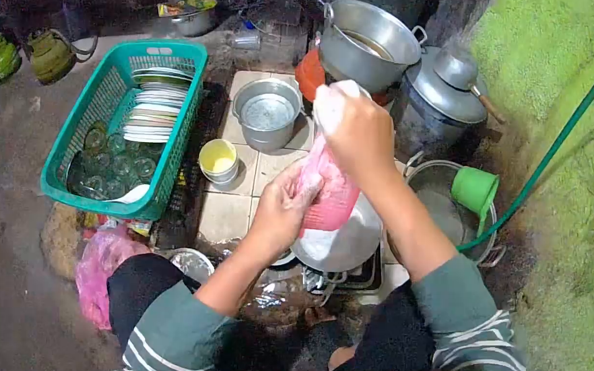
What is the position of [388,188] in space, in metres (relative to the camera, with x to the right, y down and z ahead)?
(0.103, 0.004, 0.328)

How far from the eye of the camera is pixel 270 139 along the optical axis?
1.063 m

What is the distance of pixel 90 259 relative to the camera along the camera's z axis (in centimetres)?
71.1

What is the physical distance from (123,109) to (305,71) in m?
0.711

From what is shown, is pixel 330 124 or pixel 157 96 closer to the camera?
pixel 330 124

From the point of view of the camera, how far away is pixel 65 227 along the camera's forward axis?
782 mm

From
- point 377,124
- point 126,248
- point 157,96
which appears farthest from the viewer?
point 157,96

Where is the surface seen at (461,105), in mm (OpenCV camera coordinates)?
(510, -241, 801)

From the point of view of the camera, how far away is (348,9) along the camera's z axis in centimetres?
81.2

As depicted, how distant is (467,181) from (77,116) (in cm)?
125.1

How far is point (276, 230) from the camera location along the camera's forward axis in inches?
13.10

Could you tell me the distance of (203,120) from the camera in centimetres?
101.2

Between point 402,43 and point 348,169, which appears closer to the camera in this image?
point 348,169

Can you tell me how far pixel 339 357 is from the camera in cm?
64.7

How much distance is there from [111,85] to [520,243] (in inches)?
57.27

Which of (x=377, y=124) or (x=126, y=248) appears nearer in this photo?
(x=377, y=124)

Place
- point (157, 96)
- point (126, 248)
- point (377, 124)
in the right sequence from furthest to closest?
point (157, 96) > point (126, 248) > point (377, 124)

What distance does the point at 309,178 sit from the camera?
36.9 centimetres

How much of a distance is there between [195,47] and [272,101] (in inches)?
13.02

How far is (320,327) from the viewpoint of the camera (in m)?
0.742

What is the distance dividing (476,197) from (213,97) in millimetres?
1000

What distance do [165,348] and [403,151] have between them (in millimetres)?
971

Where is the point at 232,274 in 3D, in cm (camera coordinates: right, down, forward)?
(-7.3, 10.1, 32.4)
